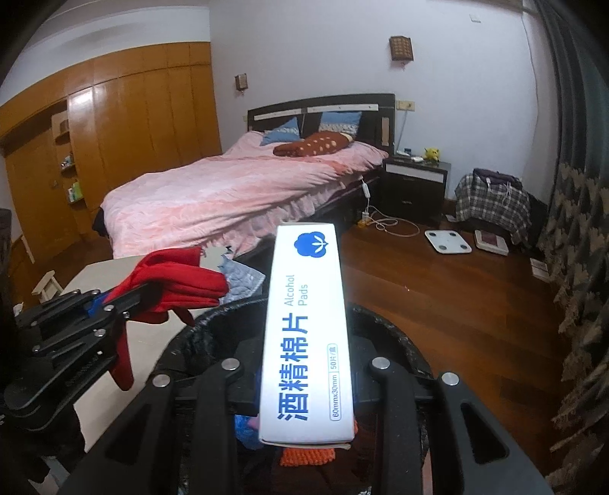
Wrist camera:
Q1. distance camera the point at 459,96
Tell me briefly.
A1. Somewhere near 4.0 ft.

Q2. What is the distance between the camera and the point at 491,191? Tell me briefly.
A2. Looks like 4.0 ft.

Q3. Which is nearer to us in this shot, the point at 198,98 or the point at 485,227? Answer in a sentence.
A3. The point at 485,227 sits closer.

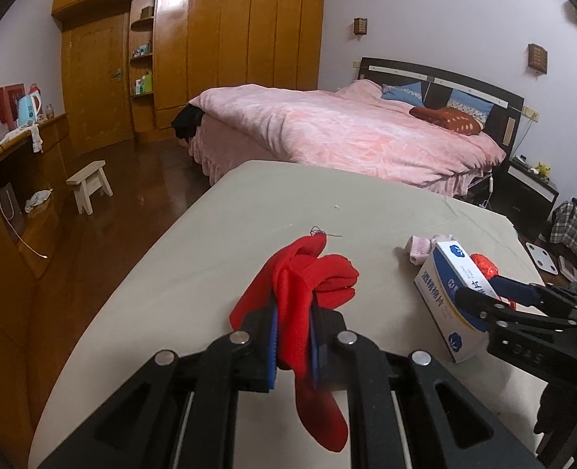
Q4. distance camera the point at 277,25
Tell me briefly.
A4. Somewhere near 7.6 ft.

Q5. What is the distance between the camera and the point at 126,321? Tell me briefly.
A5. Looks like 0.6 ft.

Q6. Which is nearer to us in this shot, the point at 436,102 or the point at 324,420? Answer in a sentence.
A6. The point at 324,420 sits closer.

